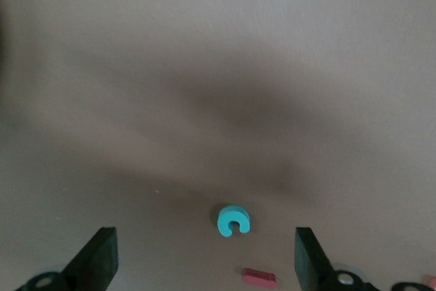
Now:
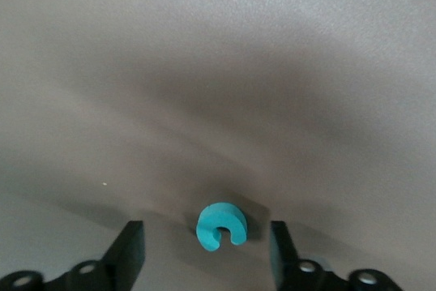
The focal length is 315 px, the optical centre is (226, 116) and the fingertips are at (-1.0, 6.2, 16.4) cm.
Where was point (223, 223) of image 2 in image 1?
[234, 218]
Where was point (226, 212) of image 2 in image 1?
[236, 211]
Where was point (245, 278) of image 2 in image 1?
[247, 255]
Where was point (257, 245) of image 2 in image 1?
[256, 233]
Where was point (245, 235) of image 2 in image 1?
[249, 226]
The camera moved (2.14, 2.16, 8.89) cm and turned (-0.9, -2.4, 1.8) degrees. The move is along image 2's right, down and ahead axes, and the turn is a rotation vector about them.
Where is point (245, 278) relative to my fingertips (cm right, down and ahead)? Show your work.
Same point in image 1: (247, 255)
Lens distortion: small
Without the rotation = (247, 255) rotated by (0.9, 2.4, -1.8) degrees = (264, 249)
Disparity in y = 249 - 278 = -29 px
Pixels from centre = 249 - 116 = 133 px
Depth = (focal length · move down - pixels from centre · move ahead) / disparity = (315 · 2.16 - 133 · 8.89) / (-29) = (680.4 - 1182.37) / (-29) = -501.97 / (-29) = 17.3 cm
Right of the camera = (x - centre x) · depth / focal length = (245 - 226) · 17.3 / 315 = 1.0 cm
Down from the camera = (y - centre y) · depth / focal length = (278 - 116) · 17.3 / 315 = 8.9 cm
From the fingertips = (right, down, depth) - fingertips = (1.0, 8.9, 17.3) - (-1.0, 6.2, 16.4) = (2.0, 2.7, 0.9) cm
Between the fingers? no
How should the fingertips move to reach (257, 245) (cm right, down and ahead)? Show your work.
Same point in image 1: (256, 233)
Lens distortion: small
Without the rotation = (256, 233) rotated by (0.9, 2.4, -1.8) degrees = (273, 227)
Disparity in y = 227 - 245 = -18 px
Pixels from centre = 227 - 116 = 111 px
Depth = (focal length · move down - pixels from centre · move ahead) / disparity = (315 · 2.16 - 111 · 8.89) / (-18) = (680.4 - 986.79) / (-18) = -306.39 / (-18) = 17.0 cm
Right of the camera = (x - centre x) · depth / focal length = (257 - 226) · 17.0 / 315 = 1.7 cm
Down from the camera = (y - centre y) · depth / focal length = (245 - 116) · 17.0 / 315 = 7.0 cm
From the fingertips = (right, down, depth) - fingertips = (1.7, 7.0, 17.0) - (-1.0, 6.2, 16.4) = (2.7, 0.8, 0.6) cm
Between the fingers? maybe
